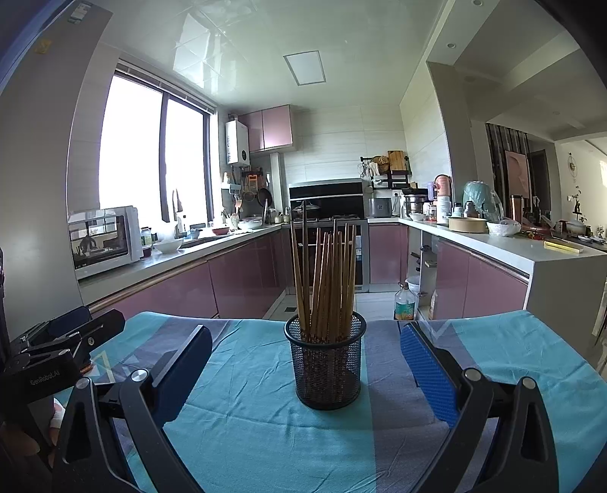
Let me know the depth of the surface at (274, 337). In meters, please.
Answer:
Its depth is about 0.392 meters.
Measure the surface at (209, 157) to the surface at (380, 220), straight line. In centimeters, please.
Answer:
About 192.9 centimeters, straight-line.
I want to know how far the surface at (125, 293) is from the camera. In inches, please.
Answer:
About 23.8 inches from the camera.
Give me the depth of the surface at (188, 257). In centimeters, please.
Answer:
Estimated at 97.3 centimeters.
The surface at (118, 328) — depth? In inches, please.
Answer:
The camera is 5.9 inches from the surface at (118, 328).
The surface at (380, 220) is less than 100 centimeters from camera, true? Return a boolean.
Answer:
False
